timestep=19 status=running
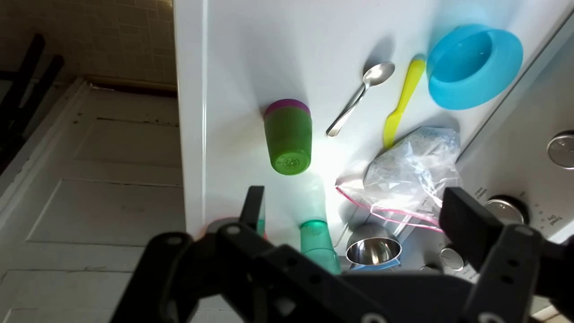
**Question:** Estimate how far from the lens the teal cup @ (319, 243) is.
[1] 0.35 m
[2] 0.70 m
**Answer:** 2

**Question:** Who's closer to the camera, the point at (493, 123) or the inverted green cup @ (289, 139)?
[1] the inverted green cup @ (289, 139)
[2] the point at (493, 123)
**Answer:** 1

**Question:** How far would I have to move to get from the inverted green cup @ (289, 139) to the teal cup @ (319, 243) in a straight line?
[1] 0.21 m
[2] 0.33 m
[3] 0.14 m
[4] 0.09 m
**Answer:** 2

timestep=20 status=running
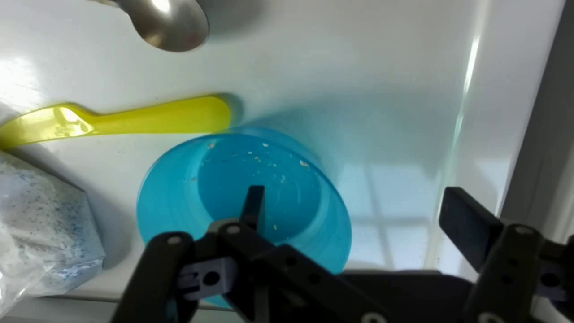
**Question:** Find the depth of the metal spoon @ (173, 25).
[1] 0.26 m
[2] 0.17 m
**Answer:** 2

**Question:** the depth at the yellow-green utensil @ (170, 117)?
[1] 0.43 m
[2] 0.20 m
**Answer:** 2

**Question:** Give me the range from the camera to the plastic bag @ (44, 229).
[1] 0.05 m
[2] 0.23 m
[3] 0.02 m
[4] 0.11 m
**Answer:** 2

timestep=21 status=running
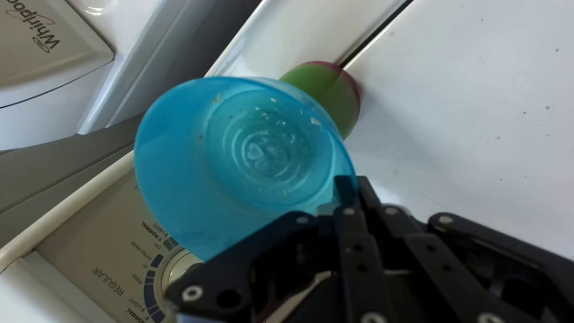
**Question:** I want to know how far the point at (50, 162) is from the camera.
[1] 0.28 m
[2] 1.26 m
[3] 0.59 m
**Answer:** 3

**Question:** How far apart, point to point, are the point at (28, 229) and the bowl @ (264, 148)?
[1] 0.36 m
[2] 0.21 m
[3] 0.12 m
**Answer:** 2

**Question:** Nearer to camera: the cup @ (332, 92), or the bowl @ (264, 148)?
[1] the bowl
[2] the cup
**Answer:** 1

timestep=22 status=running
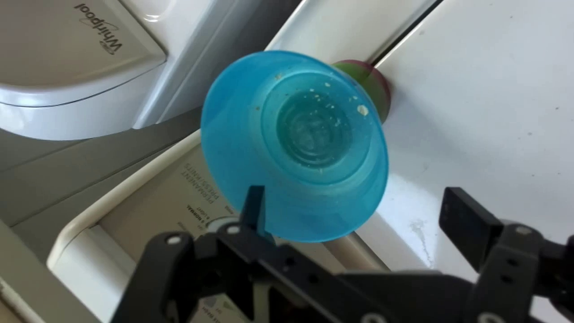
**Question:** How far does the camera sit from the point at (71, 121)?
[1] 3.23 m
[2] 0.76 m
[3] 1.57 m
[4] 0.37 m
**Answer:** 4

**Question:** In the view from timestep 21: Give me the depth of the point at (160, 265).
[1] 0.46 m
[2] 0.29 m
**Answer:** 2

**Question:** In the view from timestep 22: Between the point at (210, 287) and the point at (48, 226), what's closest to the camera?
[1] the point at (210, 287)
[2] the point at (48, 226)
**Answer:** 1

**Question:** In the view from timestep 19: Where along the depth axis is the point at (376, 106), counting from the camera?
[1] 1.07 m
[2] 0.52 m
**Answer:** 2

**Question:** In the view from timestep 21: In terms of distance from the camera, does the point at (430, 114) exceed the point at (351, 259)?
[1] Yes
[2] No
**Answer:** 1

